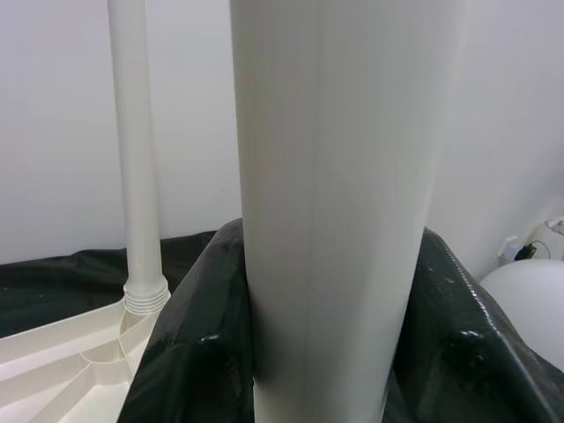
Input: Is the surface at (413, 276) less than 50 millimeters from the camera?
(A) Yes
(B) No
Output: (B)
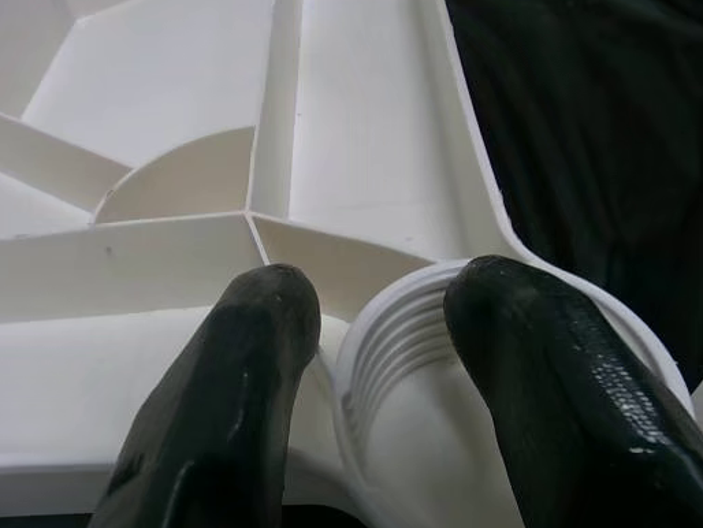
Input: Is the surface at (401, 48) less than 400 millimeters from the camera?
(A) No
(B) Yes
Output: (B)
